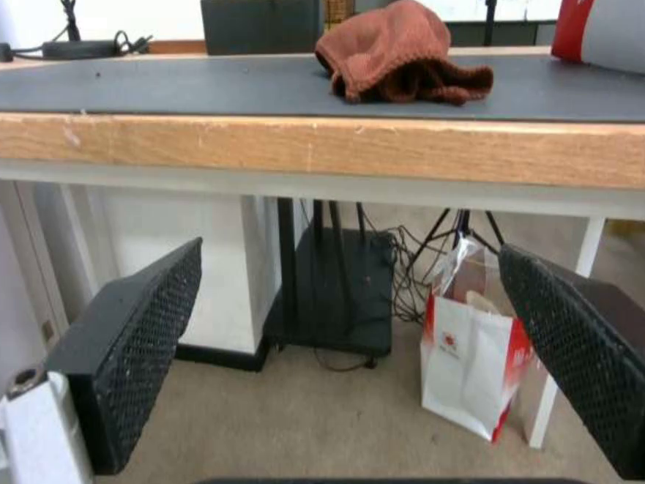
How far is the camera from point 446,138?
0.187 metres

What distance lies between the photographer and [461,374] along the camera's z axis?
0.974m

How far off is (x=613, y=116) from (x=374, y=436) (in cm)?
95.3

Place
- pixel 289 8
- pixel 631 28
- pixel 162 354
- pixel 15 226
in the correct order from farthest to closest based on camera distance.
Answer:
pixel 15 226 → pixel 289 8 → pixel 631 28 → pixel 162 354

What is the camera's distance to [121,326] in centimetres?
7.8

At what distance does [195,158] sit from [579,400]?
203mm

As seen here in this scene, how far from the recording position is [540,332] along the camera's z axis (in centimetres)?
10.3

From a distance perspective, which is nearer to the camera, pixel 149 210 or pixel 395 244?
pixel 149 210

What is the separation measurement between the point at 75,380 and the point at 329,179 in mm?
162

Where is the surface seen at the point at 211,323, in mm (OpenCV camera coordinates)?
(-362, 201, 1163)

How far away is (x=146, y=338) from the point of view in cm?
8.5

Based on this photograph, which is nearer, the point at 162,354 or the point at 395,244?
the point at 162,354

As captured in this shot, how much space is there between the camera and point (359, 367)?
118.4cm

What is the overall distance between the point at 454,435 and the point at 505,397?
6.44 inches

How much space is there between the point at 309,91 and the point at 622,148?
19.6 cm

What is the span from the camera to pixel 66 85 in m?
0.348

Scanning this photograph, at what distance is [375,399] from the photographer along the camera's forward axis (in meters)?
1.098

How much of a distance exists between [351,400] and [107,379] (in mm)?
1092

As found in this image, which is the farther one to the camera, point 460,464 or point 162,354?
point 460,464

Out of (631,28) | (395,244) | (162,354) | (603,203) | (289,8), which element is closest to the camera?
(162,354)

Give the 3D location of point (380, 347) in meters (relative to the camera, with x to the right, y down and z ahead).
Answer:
(0.178, 0.246, 1.110)

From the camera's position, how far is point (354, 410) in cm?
107.7

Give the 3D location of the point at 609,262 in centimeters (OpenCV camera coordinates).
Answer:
(130.4, 7.0, 163.1)
